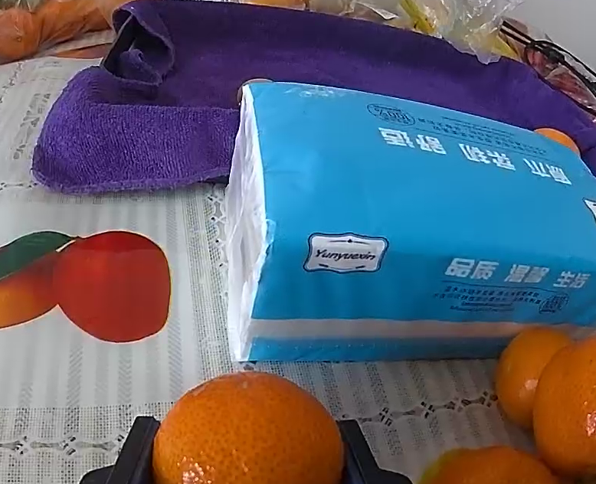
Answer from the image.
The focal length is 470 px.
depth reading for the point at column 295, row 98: 14.8 centimeters.
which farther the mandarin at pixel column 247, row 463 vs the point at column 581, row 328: The point at column 581, row 328.
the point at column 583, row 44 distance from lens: 56.3 centimeters.
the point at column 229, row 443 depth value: 8.3 centimeters.
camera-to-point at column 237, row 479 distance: 7.8 centimeters.
